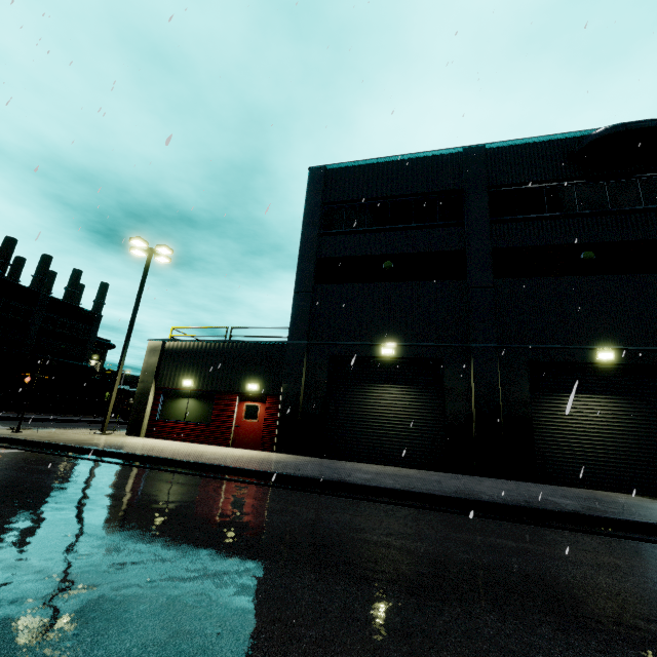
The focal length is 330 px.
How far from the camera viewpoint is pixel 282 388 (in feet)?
48.6

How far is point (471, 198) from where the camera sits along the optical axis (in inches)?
599

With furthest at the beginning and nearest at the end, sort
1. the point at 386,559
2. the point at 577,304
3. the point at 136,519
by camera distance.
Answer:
the point at 577,304 > the point at 136,519 > the point at 386,559

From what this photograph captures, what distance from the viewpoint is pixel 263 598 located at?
3.00 m

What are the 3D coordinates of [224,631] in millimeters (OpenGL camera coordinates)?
(-790, -2300, -2490)

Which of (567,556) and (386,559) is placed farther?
(567,556)

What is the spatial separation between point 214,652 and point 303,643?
2.09 ft

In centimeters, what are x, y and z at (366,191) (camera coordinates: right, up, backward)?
(200, 712, -1706)

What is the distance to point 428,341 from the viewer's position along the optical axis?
1398 centimetres

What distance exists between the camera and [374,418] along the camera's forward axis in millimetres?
13945

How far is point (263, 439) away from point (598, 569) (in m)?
12.1

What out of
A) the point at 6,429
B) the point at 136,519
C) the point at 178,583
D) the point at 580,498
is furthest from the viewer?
the point at 6,429

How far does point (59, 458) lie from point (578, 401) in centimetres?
1740

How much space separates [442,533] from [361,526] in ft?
4.48

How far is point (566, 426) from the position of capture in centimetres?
1212

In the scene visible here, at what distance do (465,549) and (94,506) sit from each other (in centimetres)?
580

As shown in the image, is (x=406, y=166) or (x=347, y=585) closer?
(x=347, y=585)

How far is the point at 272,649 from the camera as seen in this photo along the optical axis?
235cm

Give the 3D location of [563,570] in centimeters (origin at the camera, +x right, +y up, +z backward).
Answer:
(309, -319, -433)

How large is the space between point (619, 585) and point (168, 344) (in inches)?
714

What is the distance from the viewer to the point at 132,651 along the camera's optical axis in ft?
7.24

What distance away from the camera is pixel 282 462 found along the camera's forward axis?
433 inches

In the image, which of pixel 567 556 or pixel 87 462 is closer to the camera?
pixel 567 556
